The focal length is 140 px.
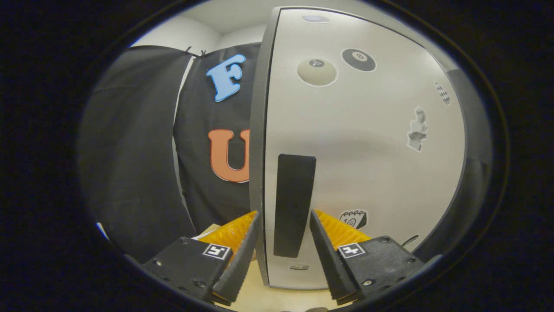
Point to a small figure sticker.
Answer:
[417,130]

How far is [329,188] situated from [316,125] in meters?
0.07

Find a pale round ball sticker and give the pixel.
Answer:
(317, 71)

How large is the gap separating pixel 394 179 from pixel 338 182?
6.7 centimetres

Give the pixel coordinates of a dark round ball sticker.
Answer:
(358, 60)

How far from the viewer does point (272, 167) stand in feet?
0.46

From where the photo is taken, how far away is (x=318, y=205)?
0.14 meters

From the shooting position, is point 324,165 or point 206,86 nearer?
point 324,165

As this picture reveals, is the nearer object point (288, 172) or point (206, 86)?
point (288, 172)

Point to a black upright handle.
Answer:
[293, 203]

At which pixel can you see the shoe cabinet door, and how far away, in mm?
(363, 143), 119 mm

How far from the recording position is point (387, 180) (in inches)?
4.67

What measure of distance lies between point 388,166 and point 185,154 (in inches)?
42.32

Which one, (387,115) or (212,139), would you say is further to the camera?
(212,139)

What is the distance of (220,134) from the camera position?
80.1 centimetres

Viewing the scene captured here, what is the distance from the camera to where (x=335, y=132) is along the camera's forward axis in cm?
12.4

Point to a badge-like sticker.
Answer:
[353, 219]

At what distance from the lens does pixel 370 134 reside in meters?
0.12

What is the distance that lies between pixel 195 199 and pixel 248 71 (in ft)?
3.56

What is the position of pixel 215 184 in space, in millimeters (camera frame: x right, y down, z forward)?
(-420, 167, 833)

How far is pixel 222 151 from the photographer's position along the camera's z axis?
31.76 inches

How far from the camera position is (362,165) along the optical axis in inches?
4.84

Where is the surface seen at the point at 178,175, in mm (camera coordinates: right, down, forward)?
(-765, 120, 854)
